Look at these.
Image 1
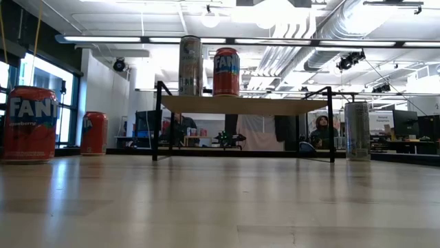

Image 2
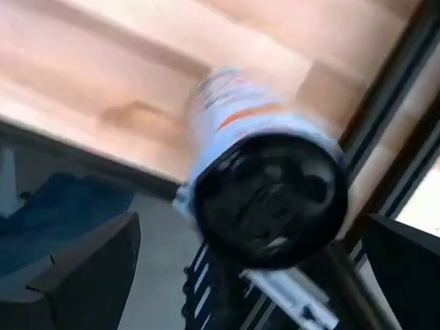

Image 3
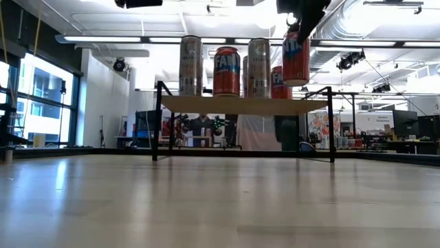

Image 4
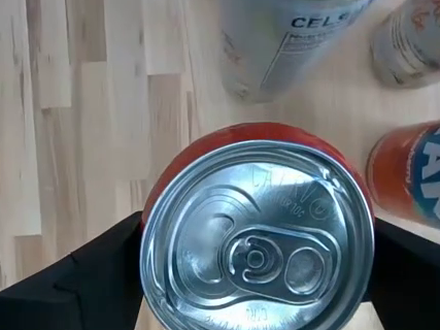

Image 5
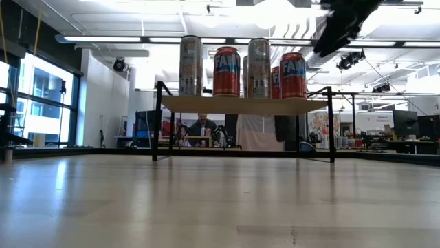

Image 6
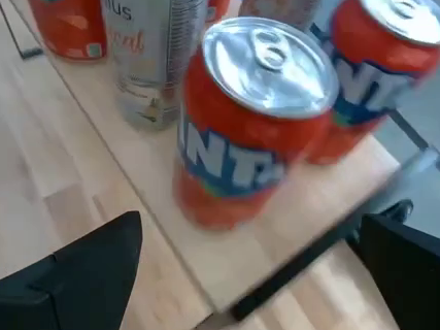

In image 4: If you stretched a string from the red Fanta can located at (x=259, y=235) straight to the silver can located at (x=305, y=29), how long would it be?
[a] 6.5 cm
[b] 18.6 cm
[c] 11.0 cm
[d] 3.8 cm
a
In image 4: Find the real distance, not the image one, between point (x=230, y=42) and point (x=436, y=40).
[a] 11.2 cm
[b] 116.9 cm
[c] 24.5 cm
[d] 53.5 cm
a
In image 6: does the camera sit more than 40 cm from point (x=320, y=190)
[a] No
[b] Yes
a
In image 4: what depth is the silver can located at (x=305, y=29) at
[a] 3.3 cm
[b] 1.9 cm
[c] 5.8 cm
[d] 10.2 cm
d
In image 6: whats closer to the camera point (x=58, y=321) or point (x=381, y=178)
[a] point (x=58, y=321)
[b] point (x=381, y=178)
a
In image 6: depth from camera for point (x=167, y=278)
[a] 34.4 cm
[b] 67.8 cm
a
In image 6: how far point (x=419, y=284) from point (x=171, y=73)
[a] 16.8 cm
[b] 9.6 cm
a
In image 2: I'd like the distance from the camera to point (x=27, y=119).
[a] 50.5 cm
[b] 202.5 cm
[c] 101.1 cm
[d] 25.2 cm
d
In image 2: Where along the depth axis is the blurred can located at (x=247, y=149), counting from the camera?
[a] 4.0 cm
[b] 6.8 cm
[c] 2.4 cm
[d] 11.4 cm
d
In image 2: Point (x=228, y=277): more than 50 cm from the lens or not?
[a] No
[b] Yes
a
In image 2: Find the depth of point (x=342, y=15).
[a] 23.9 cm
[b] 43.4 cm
a
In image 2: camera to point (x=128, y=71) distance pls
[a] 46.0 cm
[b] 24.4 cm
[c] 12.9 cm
b
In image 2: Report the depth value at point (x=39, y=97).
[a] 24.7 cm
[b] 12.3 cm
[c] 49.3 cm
a
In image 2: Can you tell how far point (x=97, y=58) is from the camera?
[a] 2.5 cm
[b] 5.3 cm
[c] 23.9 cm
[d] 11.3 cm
c
